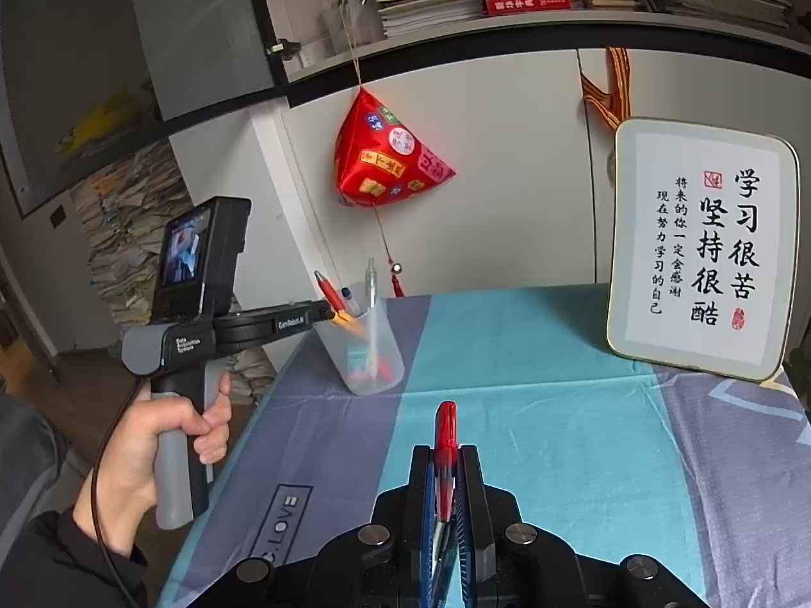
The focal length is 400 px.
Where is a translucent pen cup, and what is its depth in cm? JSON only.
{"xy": [362, 346], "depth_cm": 37.3}
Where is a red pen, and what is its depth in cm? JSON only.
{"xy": [444, 459], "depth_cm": 11.9}
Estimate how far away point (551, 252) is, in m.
0.68
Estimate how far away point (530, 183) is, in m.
0.60
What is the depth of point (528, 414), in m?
0.34
